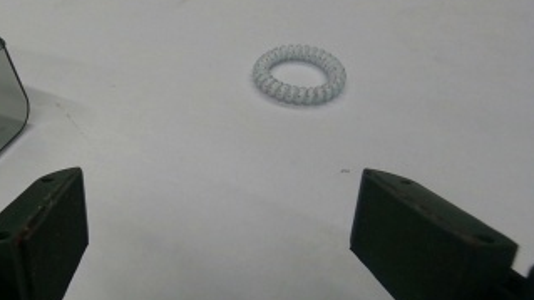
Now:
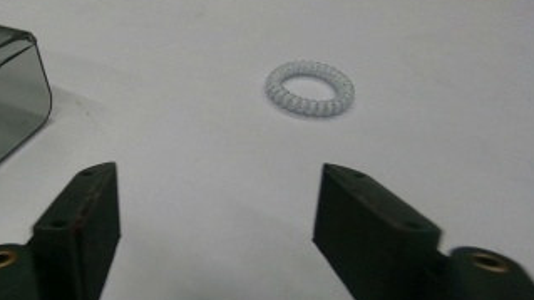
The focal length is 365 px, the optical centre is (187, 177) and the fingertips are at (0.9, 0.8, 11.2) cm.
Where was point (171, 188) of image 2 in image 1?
[156, 191]
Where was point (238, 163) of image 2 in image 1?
[226, 160]
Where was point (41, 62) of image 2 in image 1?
[12, 66]
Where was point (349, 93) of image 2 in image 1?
[341, 77]
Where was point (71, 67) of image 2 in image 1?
[49, 67]
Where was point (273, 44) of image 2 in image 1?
[260, 28]
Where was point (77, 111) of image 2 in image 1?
[57, 113]
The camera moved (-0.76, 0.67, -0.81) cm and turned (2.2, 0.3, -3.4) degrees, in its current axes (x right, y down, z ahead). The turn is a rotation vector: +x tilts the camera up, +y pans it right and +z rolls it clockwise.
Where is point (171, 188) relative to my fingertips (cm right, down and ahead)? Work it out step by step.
Match in image 1: (156, 191)
Lens distortion: small
Corrected for the turn = (156, 191) rotated by (-2.2, -0.3, 3.4) degrees = (153, 203)
Shift in x = 153 - 171 = -18 px
Pixels from centre = 153 - 187 = -34 px
Depth = (focal length × move right - pixels from centre × move ahead) / shift = (365 × (-0.76) - (-34) × (-0.81)) / (-18) = (-277.4 - 27.54) / (-18) = -304.94 / (-18) = 16.9 cm
Right of the camera = (x - centre x) × depth / focal length = (171 - 187) × 16.9 / 365 = -0.7 cm
Down from the camera = (y - centre y) × depth / focal length = (188 - 177) × 16.9 / 365 = 0.5 cm
Offset = (right, down, depth) - fingertips = (-0.7, 0.5, 16.9) - (0.9, 0.8, 11.2) = (-1.6, -0.3, 5.7) cm
If I closed now, would that point be between the fingertips? no
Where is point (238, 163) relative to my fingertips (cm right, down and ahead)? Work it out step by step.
Match in image 1: (226, 160)
Lens distortion: small
Corrected for the turn = (226, 160) rotated by (-2.2, -0.3, 3.4) degrees = (225, 176)
Shift in x = 225 - 238 = -13 px
Pixels from centre = 225 - 187 = 38 px
Depth = (focal length × move right - pixels from centre × move ahead) / shift = (365 × (-0.76) - 38 × (-0.81)) / (-13) = (-277.4 - (-30.78)) / (-13) = -246.62 / (-13) = 19.0 cm
Right of the camera = (x - centre x) × depth / focal length = (238 - 187) × 19.0 / 365 = 2.7 cm
Down from the camera = (y - centre y) × depth / focal length = (163 - 177) × 19.0 / 365 = -0.7 cm
Offset = (right, down, depth) - fingertips = (2.7, -0.7, 19.0) - (0.9, 0.8, 11.2) = (1.8, -1.5, 7.8) cm
If I closed now, would that point be between the fingertips? no
